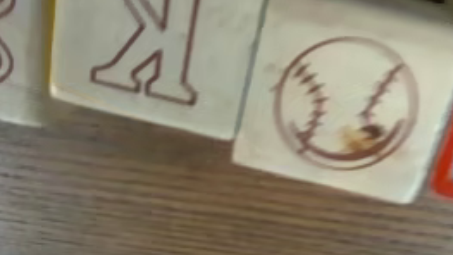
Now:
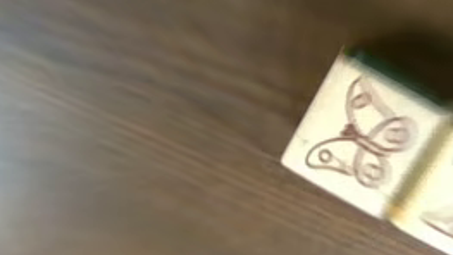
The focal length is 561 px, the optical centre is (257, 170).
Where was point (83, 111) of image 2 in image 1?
out of view
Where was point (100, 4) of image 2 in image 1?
out of view
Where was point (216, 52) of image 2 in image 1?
out of view
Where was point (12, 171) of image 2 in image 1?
out of view
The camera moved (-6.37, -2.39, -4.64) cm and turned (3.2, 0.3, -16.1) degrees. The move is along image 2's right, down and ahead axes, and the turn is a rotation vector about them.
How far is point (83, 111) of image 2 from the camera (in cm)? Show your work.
In image 1: out of view, so can't triangulate
Estimated depth ≈ 17.9 cm
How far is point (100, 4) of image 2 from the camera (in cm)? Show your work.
In image 1: out of view, so can't triangulate
Estimated depth ≈ 16.7 cm
